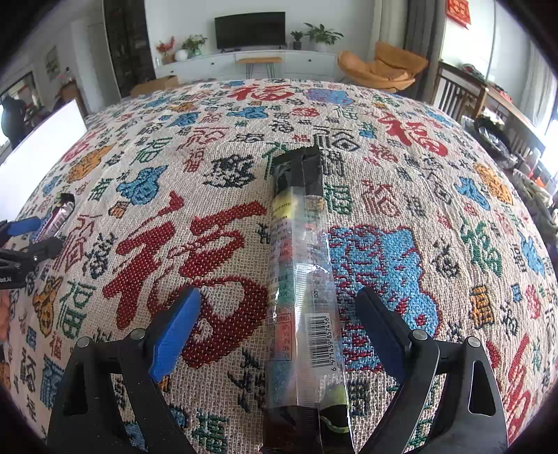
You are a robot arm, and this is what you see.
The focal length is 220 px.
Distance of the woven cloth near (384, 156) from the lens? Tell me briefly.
Maybe 0.192m.
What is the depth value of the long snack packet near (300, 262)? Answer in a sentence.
The long snack packet near (300, 262) sits about 0.108m away.
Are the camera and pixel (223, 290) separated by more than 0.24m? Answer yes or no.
no
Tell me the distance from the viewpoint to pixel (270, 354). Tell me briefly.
Around 0.084m.
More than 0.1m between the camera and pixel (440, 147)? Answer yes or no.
yes
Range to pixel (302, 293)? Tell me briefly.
Around 0.097m.
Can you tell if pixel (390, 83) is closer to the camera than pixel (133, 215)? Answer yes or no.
no
